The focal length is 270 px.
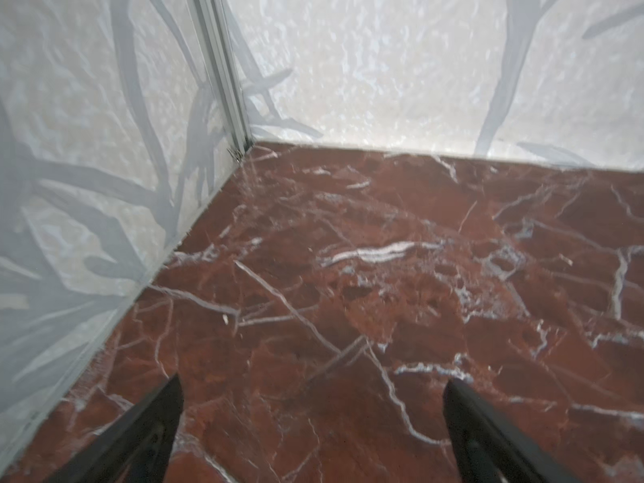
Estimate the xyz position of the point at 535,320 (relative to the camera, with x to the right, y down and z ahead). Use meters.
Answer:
(0.175, 0.061, 0.231)

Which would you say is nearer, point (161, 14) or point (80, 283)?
point (80, 283)

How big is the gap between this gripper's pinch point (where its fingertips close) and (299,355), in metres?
0.132

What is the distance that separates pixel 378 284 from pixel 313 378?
0.100 m

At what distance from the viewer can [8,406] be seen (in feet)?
0.719

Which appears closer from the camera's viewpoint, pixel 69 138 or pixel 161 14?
pixel 69 138

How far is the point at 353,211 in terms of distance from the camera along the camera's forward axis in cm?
32.7

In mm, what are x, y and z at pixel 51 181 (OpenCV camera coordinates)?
(-243, -50, 233)

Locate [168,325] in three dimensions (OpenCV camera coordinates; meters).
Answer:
(-0.140, 0.072, 0.241)

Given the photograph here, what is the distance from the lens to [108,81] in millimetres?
268

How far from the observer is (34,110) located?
0.215m

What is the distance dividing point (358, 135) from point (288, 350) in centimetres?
34.3

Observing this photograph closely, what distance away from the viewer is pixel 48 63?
0.220 m

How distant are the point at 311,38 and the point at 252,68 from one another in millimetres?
102

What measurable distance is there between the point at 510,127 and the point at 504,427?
0.428 meters

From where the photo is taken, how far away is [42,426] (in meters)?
0.193

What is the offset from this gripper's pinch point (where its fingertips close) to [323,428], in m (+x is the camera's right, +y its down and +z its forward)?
(0.006, 0.070, 0.094)

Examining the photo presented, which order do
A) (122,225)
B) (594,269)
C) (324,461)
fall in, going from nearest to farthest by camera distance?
(324,461) < (594,269) < (122,225)

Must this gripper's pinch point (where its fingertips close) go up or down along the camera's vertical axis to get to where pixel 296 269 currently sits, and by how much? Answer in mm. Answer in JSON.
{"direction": "up", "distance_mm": 23}

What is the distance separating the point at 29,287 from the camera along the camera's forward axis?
0.227 metres

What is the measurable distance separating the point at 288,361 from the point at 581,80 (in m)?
0.449

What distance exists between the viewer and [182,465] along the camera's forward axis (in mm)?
177

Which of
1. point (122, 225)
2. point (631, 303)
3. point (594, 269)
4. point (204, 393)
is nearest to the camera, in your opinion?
point (204, 393)

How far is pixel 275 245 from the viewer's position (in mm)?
299

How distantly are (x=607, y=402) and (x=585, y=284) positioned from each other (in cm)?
9.7

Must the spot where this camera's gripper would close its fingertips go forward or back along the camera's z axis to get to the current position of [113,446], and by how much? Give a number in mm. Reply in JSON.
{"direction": "back", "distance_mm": 30}

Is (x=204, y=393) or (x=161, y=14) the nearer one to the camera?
(x=204, y=393)
